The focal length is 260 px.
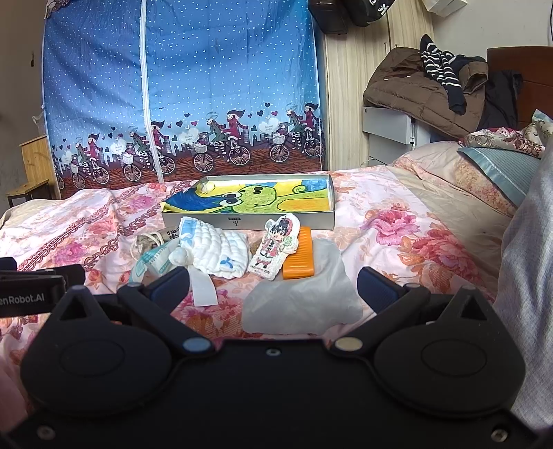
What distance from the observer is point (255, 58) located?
1066mm

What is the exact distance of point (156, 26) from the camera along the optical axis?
2.834 feet

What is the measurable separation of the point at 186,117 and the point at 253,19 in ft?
2.015

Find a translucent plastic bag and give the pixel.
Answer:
(304, 297)

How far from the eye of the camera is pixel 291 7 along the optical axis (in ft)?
3.244

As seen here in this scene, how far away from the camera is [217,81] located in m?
1.062

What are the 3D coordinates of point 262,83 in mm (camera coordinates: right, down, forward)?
(-92, -701, 1121)

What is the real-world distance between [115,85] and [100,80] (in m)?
0.104

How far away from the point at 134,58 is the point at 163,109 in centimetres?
33.2

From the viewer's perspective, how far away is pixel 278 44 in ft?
3.487

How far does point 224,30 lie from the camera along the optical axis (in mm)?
969

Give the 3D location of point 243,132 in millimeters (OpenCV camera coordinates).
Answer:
(-184, -463, 1184)

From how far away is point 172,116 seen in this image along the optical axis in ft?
3.504

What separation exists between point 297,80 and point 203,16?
59.6 centimetres

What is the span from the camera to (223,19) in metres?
0.941
